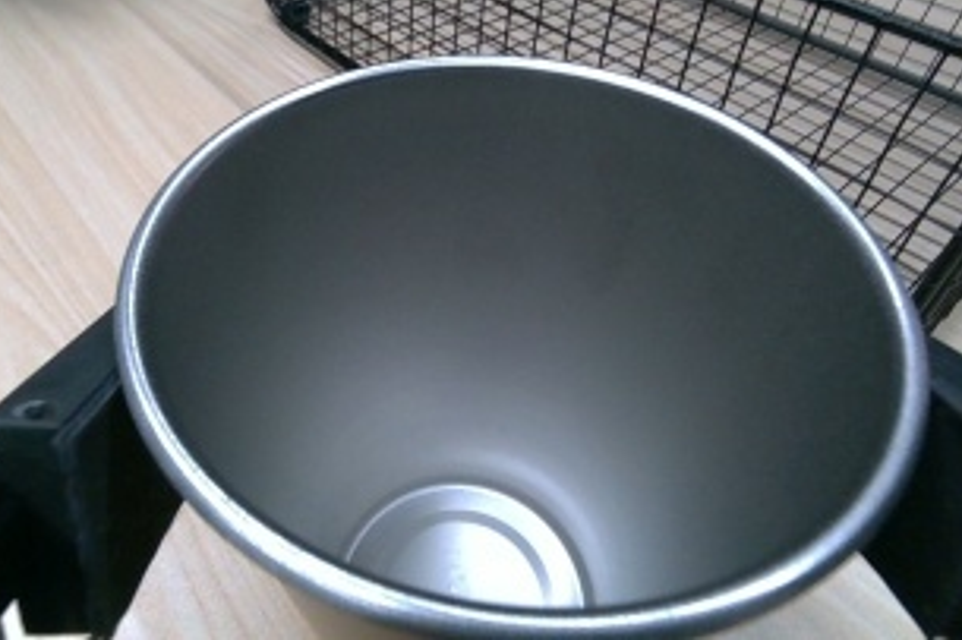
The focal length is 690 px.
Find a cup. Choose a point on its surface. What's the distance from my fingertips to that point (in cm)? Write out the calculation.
Where the fingertips would meet: pixel (475, 301), depth ~ 11.2 cm
Cup: pixel (512, 310), depth ~ 12.3 cm
Ahead = object depth - fingertip depth = 12.3 - 11.2 = 1.1 cm
Right of the fingertips ~ 0.7 cm
Down from the fingertips ~ 0.2 cm
Total distance = sqrt(ahead**2 + right**2 + down**2) = sqrt(1.1**2 + 0.7**2 + 0.2**2) = 1.3 cm
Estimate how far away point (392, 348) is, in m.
0.12
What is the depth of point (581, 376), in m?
0.12
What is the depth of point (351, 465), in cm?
12.5
